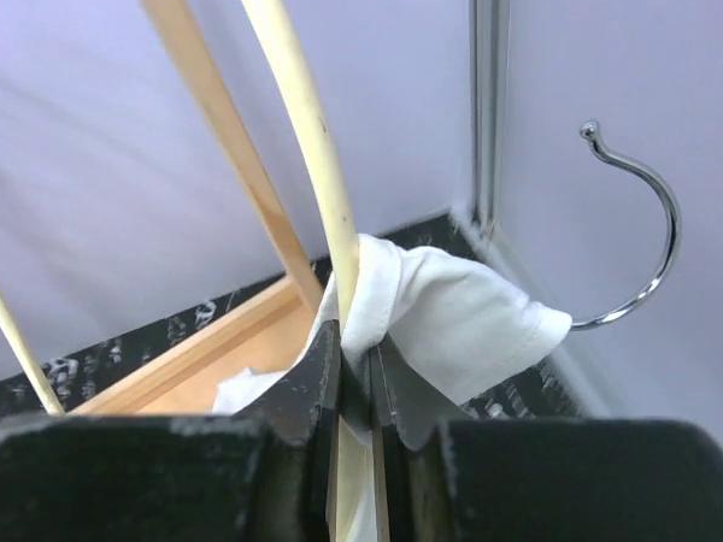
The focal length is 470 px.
The scene depth at the surface at (470, 47) is 50 centimeters.
From where the picture was taken, the surface at (512, 349) is about 14 centimeters away.
The surface at (398, 512) has a depth from the camera of 6 centimeters.
The estimated depth of the surface at (331, 422) from the camera is 9 centimeters.
The camera's distance to the surface at (97, 513) comes out to 3 centimeters.
